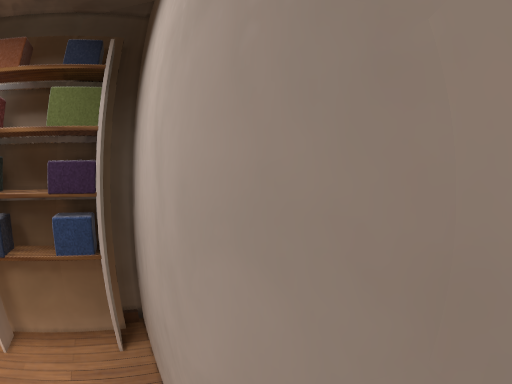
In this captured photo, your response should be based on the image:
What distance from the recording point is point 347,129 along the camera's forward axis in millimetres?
118

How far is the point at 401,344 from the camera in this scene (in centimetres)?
8.7

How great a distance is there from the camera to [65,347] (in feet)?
4.78

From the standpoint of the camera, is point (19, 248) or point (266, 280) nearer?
point (266, 280)

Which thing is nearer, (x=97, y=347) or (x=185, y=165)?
(x=185, y=165)

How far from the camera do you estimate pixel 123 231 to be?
207.4cm

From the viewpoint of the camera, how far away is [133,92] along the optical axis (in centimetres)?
199.6

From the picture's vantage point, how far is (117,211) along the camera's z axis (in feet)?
6.67

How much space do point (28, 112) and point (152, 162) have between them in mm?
1736

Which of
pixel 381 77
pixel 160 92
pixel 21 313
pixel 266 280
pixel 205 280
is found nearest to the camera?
pixel 381 77

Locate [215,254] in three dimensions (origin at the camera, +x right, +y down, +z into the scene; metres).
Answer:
(-0.045, 0.070, 0.276)

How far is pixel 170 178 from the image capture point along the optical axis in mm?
490

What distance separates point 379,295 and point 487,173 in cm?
7.0

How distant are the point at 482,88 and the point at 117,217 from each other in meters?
2.39

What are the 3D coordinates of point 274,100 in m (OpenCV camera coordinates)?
(0.013, -0.064, 0.172)

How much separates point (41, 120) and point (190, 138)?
6.689ft

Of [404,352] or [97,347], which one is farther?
[97,347]

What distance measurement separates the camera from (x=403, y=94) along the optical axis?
89mm

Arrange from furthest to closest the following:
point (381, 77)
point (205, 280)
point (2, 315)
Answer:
point (2, 315)
point (205, 280)
point (381, 77)

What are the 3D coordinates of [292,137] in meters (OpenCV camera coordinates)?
(0.023, -0.034, 0.156)

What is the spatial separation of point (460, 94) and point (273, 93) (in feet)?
0.42

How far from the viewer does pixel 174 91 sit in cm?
47.8

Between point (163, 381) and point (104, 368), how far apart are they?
533mm
